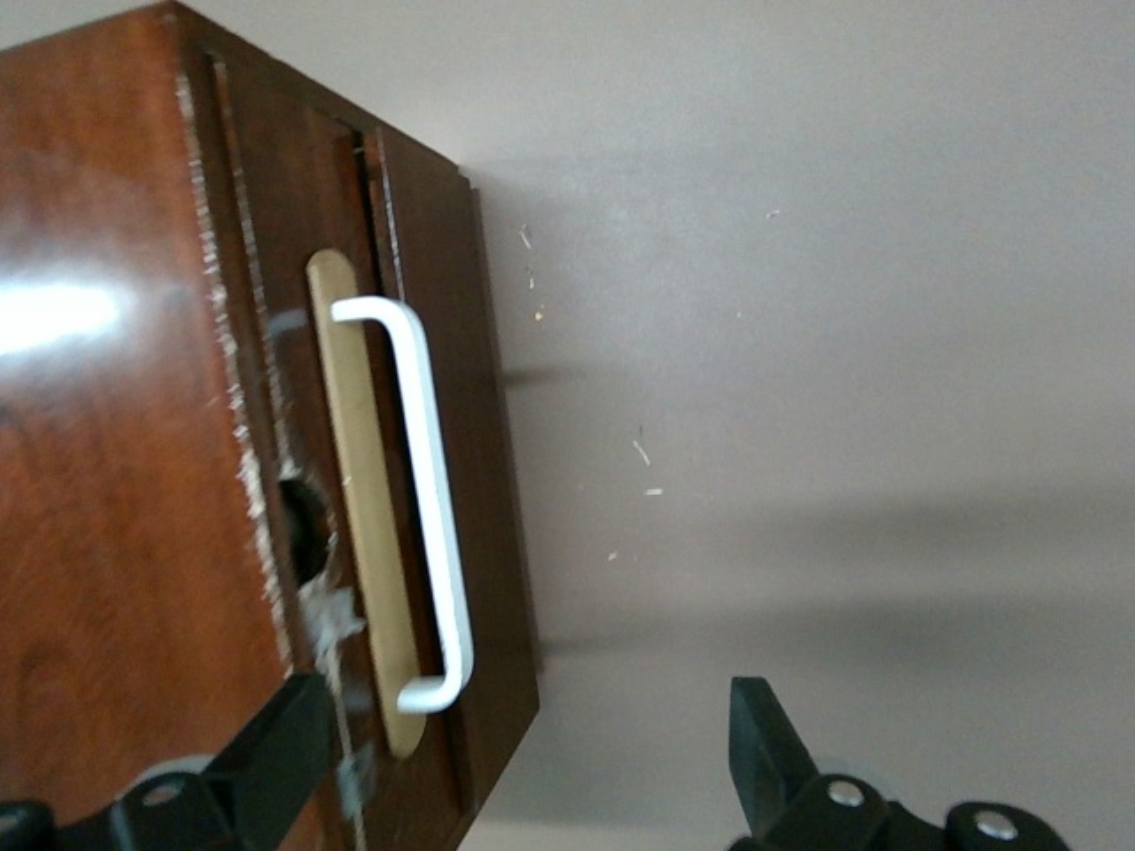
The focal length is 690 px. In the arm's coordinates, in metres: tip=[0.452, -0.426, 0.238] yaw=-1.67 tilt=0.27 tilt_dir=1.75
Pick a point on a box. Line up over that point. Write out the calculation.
Box: at (107, 532)
Going straight down, the gripper lands at: (663, 472)
Error right in the picture ≈ -0.167 m
Error up in the picture ≈ 0.019 m, after correcting for the viewing angle (in raw pixels, the point is below the landing spot)
Picture right, in the arm's axes = (cos(yaw), sin(yaw)) = (cos(-1.67), sin(-1.67)) = (-0.099, -0.995)
Picture up, in the arm's axes = (-sin(yaw), cos(yaw)) = (0.995, -0.099)
Move = error right × picture right + error up × picture up = -0.167 × (-0.099, -0.995) + 0.019 × (0.995, -0.099) = (0.035, 0.164) m
Goal = tip + move = (0.452, -0.426) + (0.035, 0.164) = (0.487, -0.262) m
Distance to move = √(0.035² + 0.164²) = 0.168 m
Lined up to begin with (within 0.02 m)? 0.168 ≥ 0.02, so no
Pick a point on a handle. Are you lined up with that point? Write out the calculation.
Handle: at (428, 495)
Going straight down, the gripper lands at: (663, 472)
Error right in the picture ≈ -0.069 m
Error up in the picture ≈ 0.023 m, after correcting for the viewing angle (in raw pixels, the point is below the landing spot)
Picture right, in the arm's axes = (cos(yaw), sin(yaw)) = (cos(-1.67), sin(-1.67)) = (-0.099, -0.995)
Picture up, in the arm's axes = (-sin(yaw), cos(yaw)) = (0.995, -0.099)
Move = error right × picture right + error up × picture up = -0.069 × (-0.099, -0.995) + 0.023 × (0.995, -0.099) = (0.030, 0.066) m
Goal = tip + move = (0.452, -0.426) + (0.030, 0.066) = (0.482, -0.360) m
Distance to move = √(0.030² + 0.066²) = 0.072 m
Lined up (within 0.02 m)? 0.072 ≥ 0.02, so no
